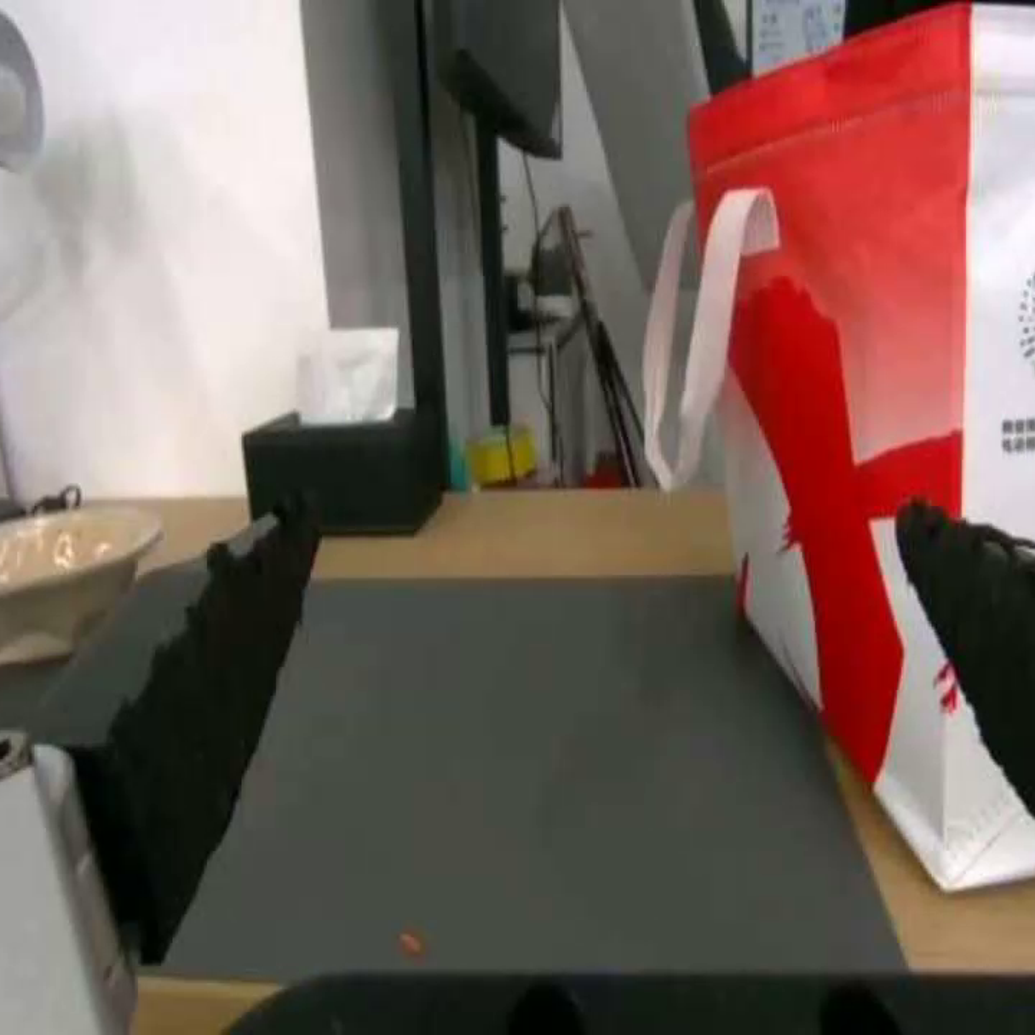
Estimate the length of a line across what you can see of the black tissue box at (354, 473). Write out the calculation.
True size ≈ 22.9 cm
Opposite edges: (246, 477), (444, 470)
Apparent size = sqrt((444 - 246)^2 + (477 - 470)^2) = 198 px
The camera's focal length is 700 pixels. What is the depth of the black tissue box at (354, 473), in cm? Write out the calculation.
Distance from the camera = focal length * true size / apparent size = 700 * 22.9 / 198 = 81.0 cm
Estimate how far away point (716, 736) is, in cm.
43.3
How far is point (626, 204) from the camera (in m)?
2.04
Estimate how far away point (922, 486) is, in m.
0.31
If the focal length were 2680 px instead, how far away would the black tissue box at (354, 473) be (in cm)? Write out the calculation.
Distance from the camera = focal length * true size / apparent size = 2680 * 22.9 / 198 = 310.0 cm
